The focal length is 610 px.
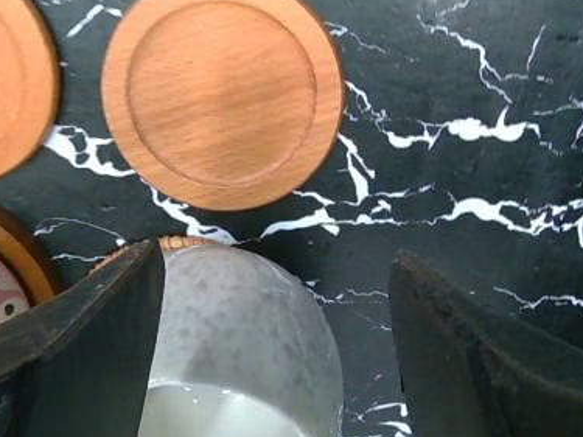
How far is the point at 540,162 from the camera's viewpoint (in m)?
0.24

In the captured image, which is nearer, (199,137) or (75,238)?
(199,137)

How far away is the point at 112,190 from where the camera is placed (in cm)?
24.4

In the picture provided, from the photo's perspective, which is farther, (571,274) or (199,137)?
(571,274)

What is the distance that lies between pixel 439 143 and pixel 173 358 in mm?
131

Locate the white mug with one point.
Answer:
[238,400]

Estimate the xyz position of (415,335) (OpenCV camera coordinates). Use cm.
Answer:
(2.4, 2.2, 12.0)

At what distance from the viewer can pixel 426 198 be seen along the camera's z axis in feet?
0.80

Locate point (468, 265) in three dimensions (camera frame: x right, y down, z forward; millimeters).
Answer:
(74, 19, 257)

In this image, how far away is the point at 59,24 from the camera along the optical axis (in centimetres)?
21.8

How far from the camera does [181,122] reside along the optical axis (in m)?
0.23

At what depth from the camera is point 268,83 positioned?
0.22 m

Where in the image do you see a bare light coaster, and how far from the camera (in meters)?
[223, 89], 0.221 meters

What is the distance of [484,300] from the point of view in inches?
10.39

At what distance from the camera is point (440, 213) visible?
9.76 inches

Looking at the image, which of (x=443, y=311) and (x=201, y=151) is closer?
(x=443, y=311)

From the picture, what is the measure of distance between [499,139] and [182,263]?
129mm

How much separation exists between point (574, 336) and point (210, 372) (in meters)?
0.18
